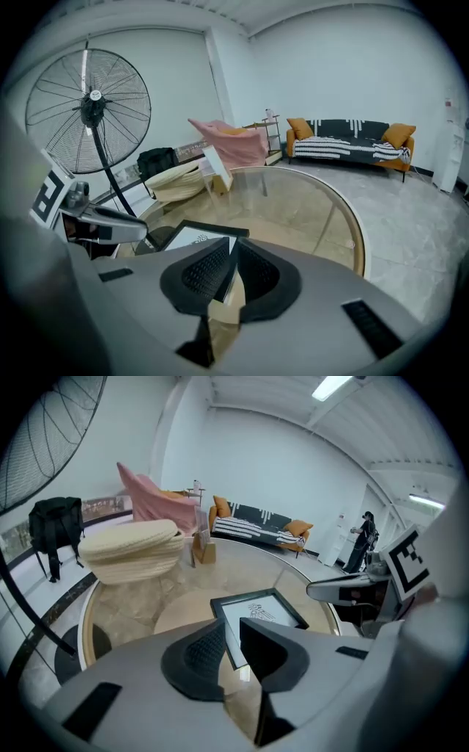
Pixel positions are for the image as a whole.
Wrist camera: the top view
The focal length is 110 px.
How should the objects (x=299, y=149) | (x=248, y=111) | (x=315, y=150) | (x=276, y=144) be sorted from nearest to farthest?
(x=315, y=150)
(x=299, y=149)
(x=248, y=111)
(x=276, y=144)

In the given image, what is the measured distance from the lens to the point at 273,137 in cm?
170.5

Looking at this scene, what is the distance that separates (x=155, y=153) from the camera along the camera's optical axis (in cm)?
97.6

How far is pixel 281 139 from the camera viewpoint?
2139mm

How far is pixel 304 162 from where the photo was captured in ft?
5.212

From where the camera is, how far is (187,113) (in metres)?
1.248

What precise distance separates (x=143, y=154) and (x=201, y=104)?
1013mm

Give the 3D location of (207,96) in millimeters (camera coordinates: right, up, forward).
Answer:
(-408, 1292, 1347)

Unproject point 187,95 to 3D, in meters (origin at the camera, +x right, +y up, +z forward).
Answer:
(-0.625, 1.193, 1.172)

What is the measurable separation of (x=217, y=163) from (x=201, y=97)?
61.66 inches

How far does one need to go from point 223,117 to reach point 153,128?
104.2cm

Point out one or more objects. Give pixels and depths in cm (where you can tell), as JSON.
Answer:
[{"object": "striped sofa", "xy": [348, 147]}, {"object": "pink armchair", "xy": [231, 143], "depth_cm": 92.1}, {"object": "standing fan", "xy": [88, 100]}]

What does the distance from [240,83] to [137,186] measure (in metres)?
2.059

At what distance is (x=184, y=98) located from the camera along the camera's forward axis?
3.803 ft

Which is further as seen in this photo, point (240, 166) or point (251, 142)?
point (240, 166)

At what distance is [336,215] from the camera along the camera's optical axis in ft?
0.679

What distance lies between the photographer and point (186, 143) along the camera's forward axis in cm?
133.0

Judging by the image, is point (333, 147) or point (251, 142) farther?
point (333, 147)
